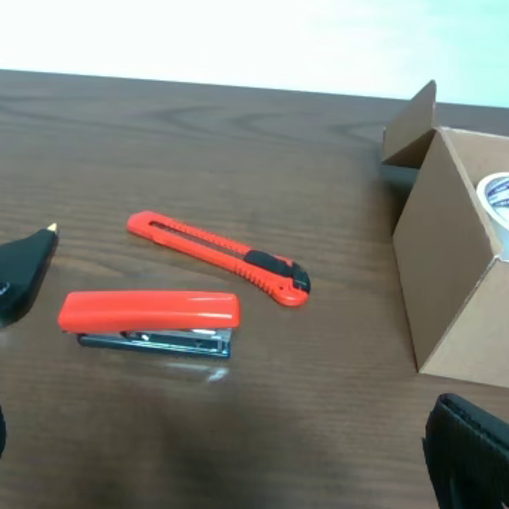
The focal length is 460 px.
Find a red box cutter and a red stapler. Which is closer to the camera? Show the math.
Red box cutter: at (270, 270), depth: about 32.0 cm
Red stapler: at (160, 320), depth: about 25.5 cm
Comparison: 25.5 < 32.0
Closer to the camera: red stapler
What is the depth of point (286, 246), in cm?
36.0
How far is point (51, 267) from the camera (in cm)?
32.5
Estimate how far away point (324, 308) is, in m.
0.32
